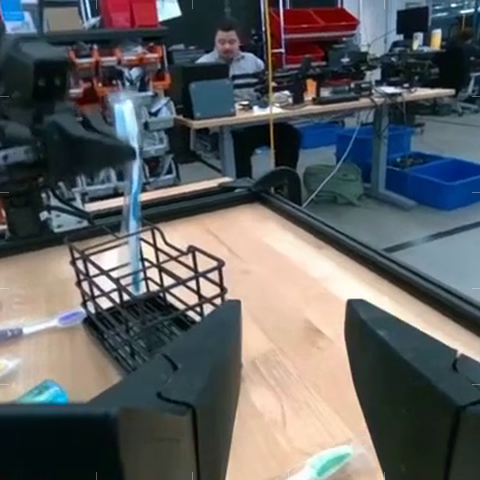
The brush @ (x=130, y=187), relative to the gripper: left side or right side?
left
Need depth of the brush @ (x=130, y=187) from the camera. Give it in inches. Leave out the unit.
14.8
